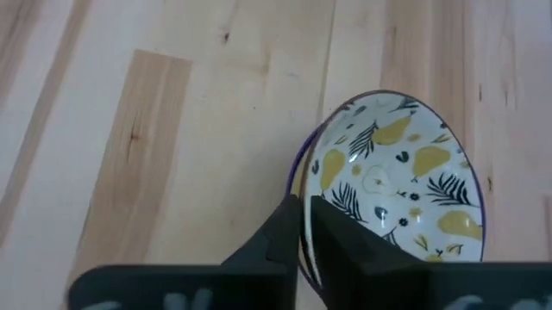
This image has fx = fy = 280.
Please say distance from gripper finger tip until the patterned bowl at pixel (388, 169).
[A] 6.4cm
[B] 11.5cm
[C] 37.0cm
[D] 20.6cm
[A]
